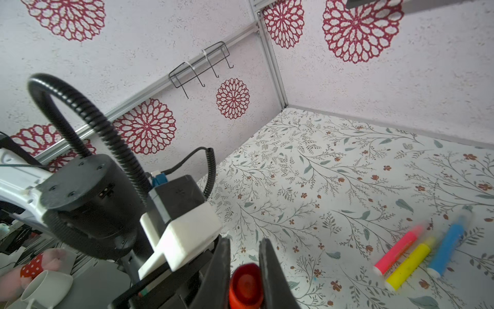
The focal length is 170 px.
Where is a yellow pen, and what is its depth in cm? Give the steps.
Location: (400, 275)
Edge pixels: (387, 289), (440, 232)
Span in the image = √((440 - 387)² + (289 - 232)²) = 78 px
Physical span ≈ 13.9 cm
Distance from the camera = focal length · physical span / span in the image = 170 · 13.9 / 78 = 30.3 cm
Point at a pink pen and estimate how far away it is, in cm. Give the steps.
Location: (383, 265)
Edge pixels: (375, 273), (425, 222)
Span in the image = √((425 - 375)² + (273 - 222)²) = 71 px
Physical span ≈ 13.1 cm
Distance from the camera = focal length · physical span / span in the image = 170 · 13.1 / 71 = 31.4 cm
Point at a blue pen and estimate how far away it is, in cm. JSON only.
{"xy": [436, 268], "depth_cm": 27.3}
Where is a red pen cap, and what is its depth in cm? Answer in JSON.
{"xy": [246, 294], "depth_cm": 6.0}
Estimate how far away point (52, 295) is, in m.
0.556
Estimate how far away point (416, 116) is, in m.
0.487
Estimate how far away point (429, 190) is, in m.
0.363
